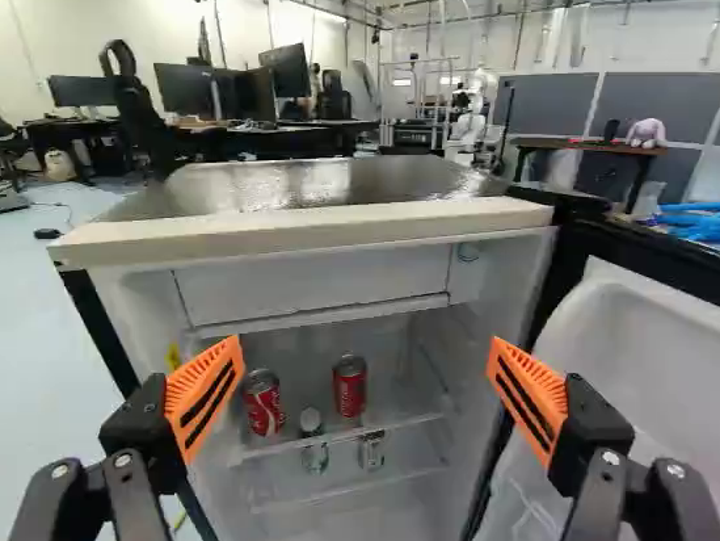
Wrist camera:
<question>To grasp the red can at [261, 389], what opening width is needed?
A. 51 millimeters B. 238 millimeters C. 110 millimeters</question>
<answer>A</answer>
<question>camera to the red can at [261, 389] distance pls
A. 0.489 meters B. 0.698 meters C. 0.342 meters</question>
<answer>A</answer>
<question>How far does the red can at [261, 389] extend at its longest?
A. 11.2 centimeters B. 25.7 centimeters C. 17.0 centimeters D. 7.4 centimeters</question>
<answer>A</answer>
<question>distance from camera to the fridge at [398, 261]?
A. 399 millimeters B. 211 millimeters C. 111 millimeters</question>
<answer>A</answer>
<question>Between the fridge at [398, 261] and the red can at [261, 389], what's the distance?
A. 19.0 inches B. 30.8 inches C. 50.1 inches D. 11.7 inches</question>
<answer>D</answer>
